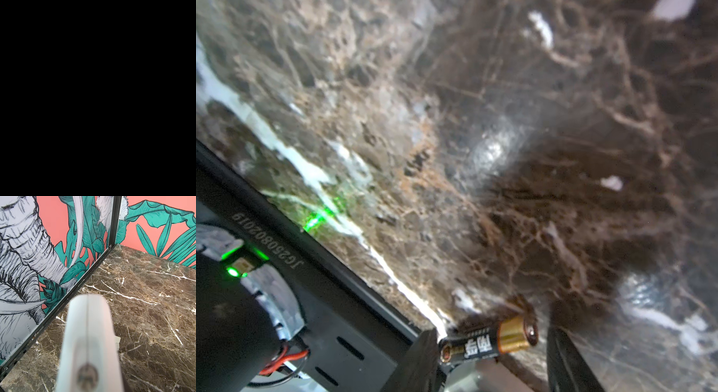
From this vantage point, how far off is the black-and-gold battery @ column 486, row 344? (in mm) Answer: 97 mm
